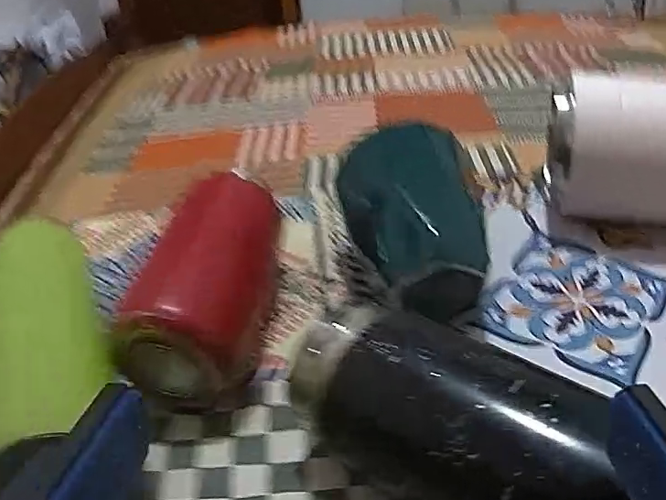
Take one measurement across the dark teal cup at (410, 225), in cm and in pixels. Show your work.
True size ≈ 6.0 cm
Opposite edges: (354, 242), (480, 205)
Apparent size = √((480 - 354)² + (242 - 205)²) = 131 px
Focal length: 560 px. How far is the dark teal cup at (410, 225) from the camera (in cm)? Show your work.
Depth = focal length × true size / apparent size = 560 × 6.0 / 131 = 25.6 cm
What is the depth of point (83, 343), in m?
0.199
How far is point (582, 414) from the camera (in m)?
0.147
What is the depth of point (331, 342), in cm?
17.7
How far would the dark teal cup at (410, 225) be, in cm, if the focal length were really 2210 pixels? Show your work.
Depth = focal length × true size / apparent size = 2210 × 6.0 / 131 = 101.2 cm
